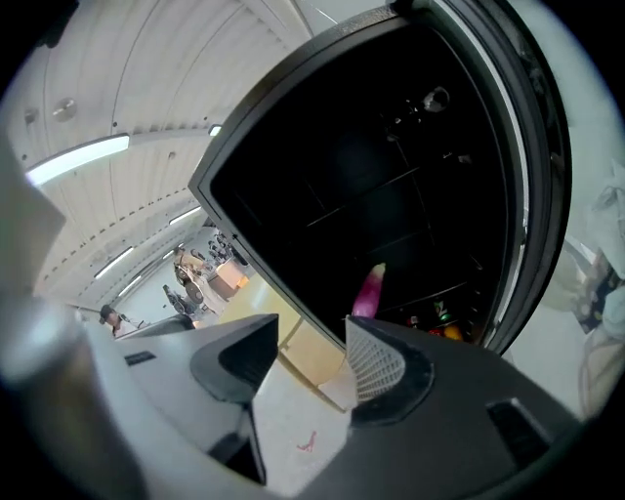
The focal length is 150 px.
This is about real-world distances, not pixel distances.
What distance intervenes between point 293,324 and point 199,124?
3008 mm

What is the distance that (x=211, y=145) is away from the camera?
0.450 feet

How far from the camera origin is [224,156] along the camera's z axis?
0.143 meters

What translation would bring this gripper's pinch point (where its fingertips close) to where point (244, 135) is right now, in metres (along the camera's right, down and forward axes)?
(-0.064, -0.168, 0.020)

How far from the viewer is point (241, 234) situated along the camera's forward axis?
7.78 inches

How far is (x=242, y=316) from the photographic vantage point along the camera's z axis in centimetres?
50.0

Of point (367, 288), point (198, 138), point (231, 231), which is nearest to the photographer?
point (231, 231)

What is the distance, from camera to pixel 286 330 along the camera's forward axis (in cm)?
32.5

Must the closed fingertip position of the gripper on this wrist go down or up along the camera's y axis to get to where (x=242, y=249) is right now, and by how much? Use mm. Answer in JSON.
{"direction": "up", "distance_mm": 44}

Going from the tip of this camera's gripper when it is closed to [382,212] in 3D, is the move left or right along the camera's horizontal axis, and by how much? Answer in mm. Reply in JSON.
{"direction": "right", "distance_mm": 219}

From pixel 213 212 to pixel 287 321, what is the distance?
0.305 meters

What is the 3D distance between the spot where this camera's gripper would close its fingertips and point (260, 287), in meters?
0.577

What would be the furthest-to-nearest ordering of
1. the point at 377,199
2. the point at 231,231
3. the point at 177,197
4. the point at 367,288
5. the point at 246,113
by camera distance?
the point at 177,197, the point at 377,199, the point at 367,288, the point at 231,231, the point at 246,113

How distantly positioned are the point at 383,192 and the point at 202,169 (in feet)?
1.381

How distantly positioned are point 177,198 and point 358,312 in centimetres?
444.1

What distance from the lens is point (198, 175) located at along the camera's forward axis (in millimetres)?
163

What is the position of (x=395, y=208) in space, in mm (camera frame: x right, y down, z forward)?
(246, -104, 395)

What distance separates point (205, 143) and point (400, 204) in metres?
3.403

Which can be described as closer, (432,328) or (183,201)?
(432,328)

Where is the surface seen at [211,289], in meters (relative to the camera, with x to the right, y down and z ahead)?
(-2.047, 0.936, 2.591)

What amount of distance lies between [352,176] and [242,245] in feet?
1.129

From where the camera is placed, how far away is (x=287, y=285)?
232mm

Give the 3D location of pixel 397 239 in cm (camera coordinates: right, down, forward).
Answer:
(27.5, -1.3, 43.1)

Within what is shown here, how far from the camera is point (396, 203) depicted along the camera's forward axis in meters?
0.386

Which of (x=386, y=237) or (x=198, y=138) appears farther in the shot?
(x=198, y=138)

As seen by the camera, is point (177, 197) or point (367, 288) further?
point (177, 197)

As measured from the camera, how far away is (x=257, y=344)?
80mm
